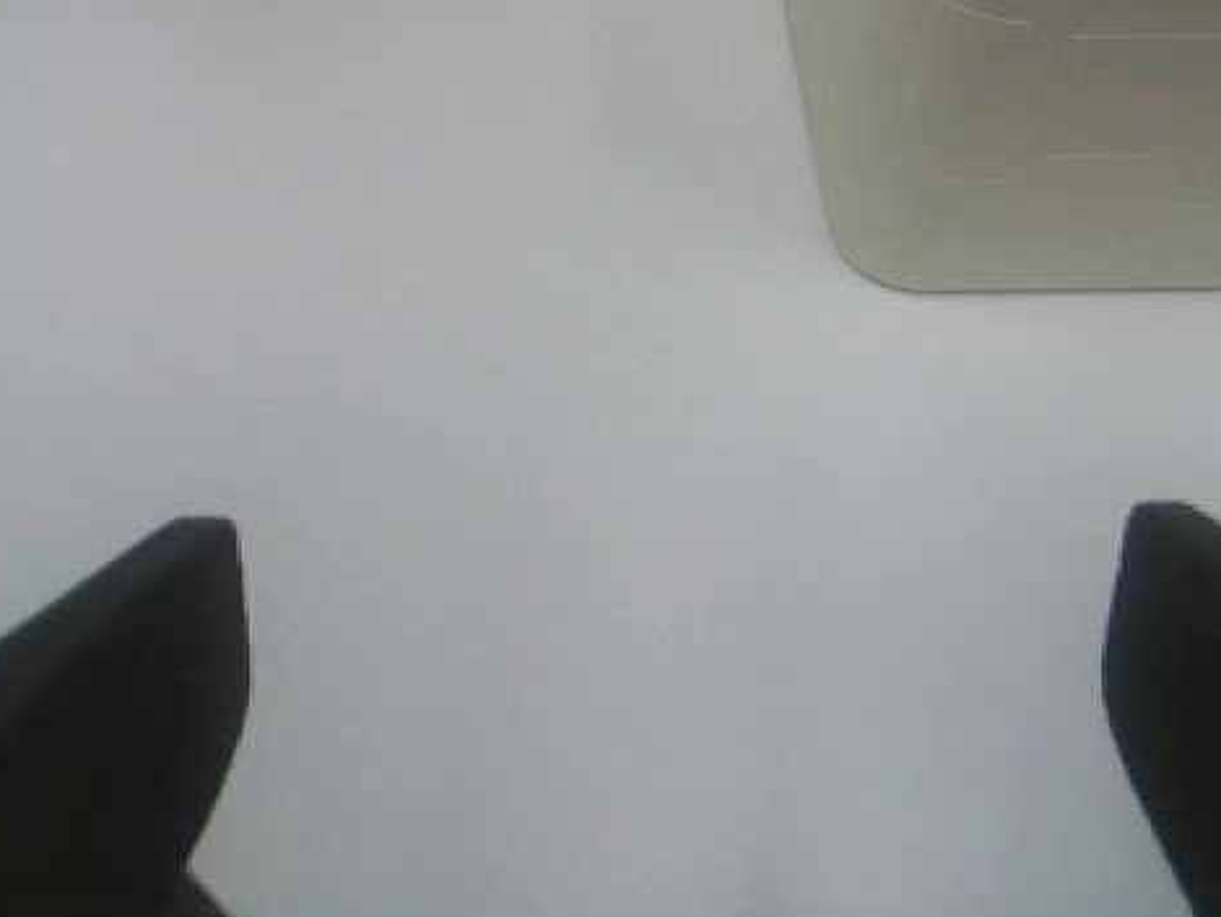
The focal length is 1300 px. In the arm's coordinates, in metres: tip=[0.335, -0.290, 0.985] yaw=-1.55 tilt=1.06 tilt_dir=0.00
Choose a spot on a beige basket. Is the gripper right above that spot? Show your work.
Beige basket: at (1115, 29)
Where the gripper would land: below the image
Gap right in the image ≈ 0.122 m
Gap up in the image ≈ 0.208 m
Image right, in the arm's axes = (cos(yaw), sin(yaw)) = (cos(-1.55), sin(-1.55)) = (0.021, -1.000)
Image up, in the arm's axes = (-sin(yaw), cos(yaw)) = (1.000, 0.021)
Move = gap right * image right + gap up * image up = 0.122 * (0.021, -1.000) + 0.208 * (1.000, 0.021) = (0.211, -0.118) m
Target = tip + move = (0.335, -0.290) + (0.211, -0.118) = (0.546, -0.408) m
Distance to move = sqrt(0.211^2 + (-0.118)^2) = 0.242 m
Lined up (within 0.02 m)? 0.242 >= 0.02, so no
